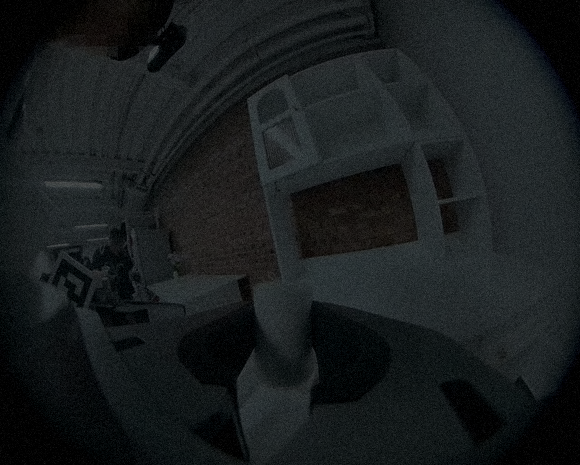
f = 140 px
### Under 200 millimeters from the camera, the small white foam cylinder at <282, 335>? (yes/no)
yes

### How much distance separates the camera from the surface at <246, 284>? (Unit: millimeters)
1165 millimeters

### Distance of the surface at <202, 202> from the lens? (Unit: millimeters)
1334 millimeters

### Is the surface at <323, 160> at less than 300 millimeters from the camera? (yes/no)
no

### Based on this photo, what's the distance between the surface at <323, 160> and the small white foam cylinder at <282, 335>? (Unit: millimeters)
598 millimeters

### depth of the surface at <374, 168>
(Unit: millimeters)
637 millimeters

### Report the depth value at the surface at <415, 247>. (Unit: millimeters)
558 millimeters

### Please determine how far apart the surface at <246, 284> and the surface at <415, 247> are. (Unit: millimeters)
1264 millimeters

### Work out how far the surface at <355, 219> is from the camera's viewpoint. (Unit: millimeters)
762 millimeters

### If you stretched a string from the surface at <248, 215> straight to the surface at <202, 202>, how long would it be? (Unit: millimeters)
691 millimeters

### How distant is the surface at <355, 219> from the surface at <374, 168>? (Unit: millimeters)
308 millimeters

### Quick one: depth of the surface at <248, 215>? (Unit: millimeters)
1086 millimeters

